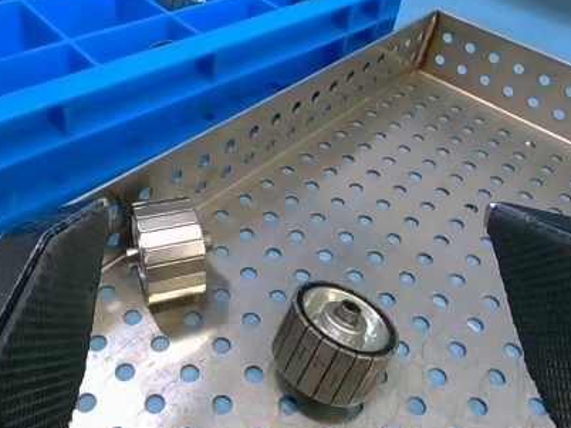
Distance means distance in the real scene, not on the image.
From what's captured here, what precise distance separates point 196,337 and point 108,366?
30mm

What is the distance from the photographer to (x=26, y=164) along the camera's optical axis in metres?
0.184

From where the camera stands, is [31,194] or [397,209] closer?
[31,194]

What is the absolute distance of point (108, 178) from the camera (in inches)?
8.68

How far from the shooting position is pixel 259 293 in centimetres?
21.1

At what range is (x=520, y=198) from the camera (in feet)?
0.904

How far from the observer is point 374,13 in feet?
0.986

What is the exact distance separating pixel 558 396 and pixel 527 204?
0.662ft

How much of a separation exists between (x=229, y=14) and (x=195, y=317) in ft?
0.574

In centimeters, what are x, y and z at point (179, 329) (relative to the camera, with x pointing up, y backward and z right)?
(-3.9, -19.3, -3.7)

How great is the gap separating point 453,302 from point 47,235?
178mm

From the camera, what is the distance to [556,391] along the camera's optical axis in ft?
0.285

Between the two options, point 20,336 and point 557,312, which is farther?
point 557,312

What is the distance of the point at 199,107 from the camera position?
242 mm

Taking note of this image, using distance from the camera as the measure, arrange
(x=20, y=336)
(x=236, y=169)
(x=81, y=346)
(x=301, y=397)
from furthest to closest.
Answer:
(x=236, y=169) → (x=301, y=397) → (x=81, y=346) → (x=20, y=336)

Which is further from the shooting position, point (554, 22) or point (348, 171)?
point (554, 22)

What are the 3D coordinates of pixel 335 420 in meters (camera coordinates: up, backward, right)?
(-0.063, -0.181, 0.015)

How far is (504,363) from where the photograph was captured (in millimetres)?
207

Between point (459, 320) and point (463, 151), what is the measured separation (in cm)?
10.8

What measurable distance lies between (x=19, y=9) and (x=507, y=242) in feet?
0.825

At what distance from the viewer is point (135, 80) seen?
199mm

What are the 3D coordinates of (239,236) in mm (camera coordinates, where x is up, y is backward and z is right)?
(-9, -230, -19)

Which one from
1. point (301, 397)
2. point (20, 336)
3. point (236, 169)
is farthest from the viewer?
point (236, 169)
